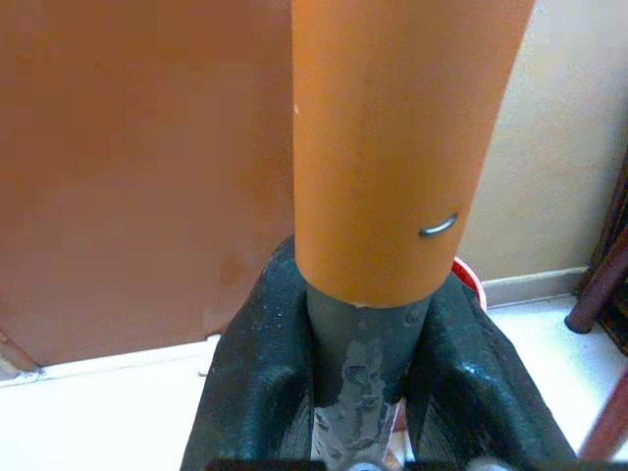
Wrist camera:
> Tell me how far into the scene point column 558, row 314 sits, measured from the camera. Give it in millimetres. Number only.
931
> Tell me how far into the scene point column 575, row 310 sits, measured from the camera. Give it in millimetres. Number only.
878
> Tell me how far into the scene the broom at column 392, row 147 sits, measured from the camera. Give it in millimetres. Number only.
51
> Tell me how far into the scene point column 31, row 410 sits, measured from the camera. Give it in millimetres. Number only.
833
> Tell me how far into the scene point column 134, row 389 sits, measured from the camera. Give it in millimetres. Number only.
854
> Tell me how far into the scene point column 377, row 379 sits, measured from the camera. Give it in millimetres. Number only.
70
